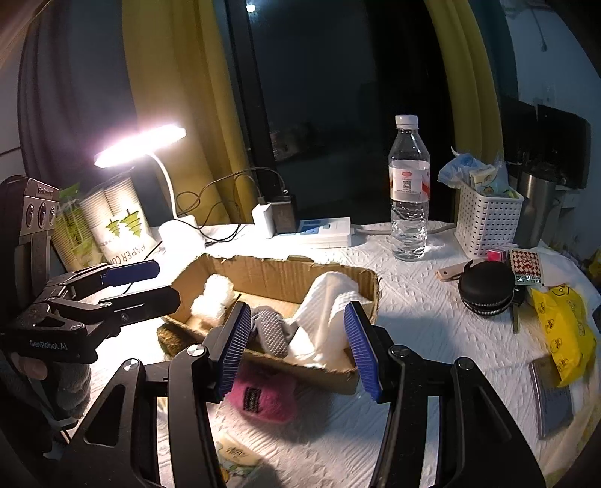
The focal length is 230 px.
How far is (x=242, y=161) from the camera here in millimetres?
606

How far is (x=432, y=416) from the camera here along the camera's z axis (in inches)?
5.74

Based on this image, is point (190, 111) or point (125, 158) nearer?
point (125, 158)

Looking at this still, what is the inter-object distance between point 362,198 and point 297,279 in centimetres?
67.7

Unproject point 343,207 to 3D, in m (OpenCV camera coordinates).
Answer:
(0.182, -0.152, 0.905)

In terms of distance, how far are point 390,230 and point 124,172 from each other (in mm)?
590

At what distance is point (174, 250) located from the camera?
47.1cm

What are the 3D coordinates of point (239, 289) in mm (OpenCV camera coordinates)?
(-91, 68, 349)

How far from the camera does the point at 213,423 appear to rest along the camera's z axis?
17.9 cm

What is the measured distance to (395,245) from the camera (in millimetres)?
358

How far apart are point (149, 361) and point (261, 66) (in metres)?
0.87

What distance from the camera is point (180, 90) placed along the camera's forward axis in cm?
44.7

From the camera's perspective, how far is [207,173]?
601mm

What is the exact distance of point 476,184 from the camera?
0.27 m

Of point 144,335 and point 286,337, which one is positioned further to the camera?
point 144,335

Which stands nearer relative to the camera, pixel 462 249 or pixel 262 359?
pixel 262 359

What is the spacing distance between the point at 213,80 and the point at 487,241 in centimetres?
68.1

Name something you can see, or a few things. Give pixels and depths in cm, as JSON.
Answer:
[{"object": "torn cardboard box", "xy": [270, 272], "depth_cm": 30.9}, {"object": "pink soft pouch", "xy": [266, 398], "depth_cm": 17.5}, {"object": "grey knitted cloth", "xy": [268, 330], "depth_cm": 23.9}]
